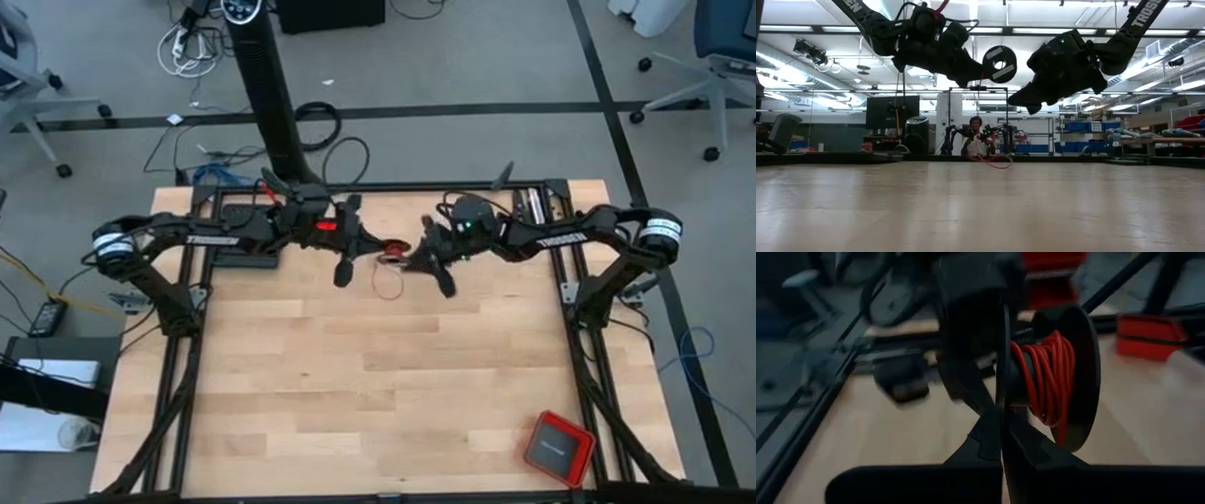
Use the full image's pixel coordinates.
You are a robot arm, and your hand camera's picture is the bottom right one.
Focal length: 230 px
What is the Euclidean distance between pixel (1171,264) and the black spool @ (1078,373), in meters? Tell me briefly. Measured in 3D, the distance from pixel (1171,264) to the black spool @ (1078,373) is 0.568m.
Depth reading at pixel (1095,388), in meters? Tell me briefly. From the lens, pixel (1095,388) is about 0.104m away.
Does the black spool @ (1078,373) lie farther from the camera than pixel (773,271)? No
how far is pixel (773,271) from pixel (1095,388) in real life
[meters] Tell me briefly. The vector from pixel (1095,388) to pixel (773,271) has a length of 2.137m.
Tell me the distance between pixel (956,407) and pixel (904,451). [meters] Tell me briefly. The vector from pixel (956,407) to pixel (904,451) has a length of 0.108m.
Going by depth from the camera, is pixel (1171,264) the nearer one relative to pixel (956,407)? No
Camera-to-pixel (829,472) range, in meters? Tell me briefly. The estimated depth of pixel (829,472) from the camera is 0.303m.
